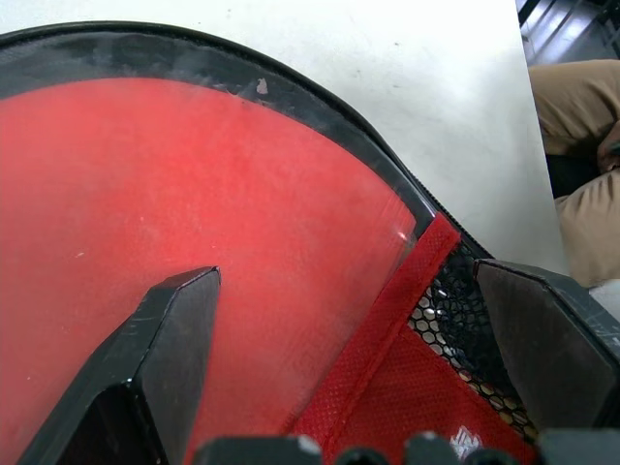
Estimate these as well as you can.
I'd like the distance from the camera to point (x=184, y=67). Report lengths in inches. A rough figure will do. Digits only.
5

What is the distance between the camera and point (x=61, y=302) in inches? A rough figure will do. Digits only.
4

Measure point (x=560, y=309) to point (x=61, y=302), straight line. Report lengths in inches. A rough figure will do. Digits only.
4

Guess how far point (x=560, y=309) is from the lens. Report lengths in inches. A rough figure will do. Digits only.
3

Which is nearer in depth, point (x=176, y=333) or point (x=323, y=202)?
point (x=176, y=333)

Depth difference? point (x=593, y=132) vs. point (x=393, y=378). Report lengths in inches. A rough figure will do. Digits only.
26

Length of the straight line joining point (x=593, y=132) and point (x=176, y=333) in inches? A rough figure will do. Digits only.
37

